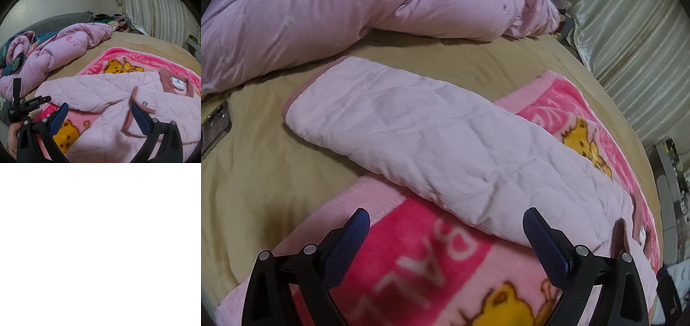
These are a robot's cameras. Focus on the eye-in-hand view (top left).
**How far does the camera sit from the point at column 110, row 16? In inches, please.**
51.0 in

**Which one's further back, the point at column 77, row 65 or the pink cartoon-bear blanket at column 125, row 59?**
the point at column 77, row 65

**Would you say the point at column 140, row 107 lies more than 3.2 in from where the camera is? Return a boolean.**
true

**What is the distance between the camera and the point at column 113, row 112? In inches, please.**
8.2 in

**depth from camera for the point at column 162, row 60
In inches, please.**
15.4 in

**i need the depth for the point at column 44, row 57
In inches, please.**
15.5 in

